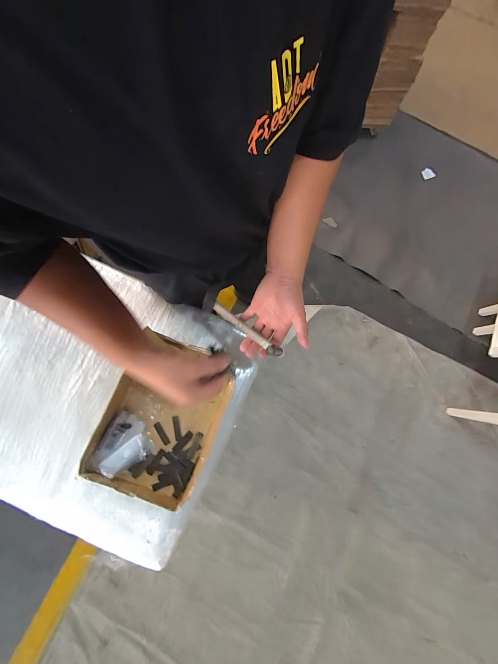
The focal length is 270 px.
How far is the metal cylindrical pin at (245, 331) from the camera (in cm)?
54.4
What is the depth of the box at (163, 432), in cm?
62.5
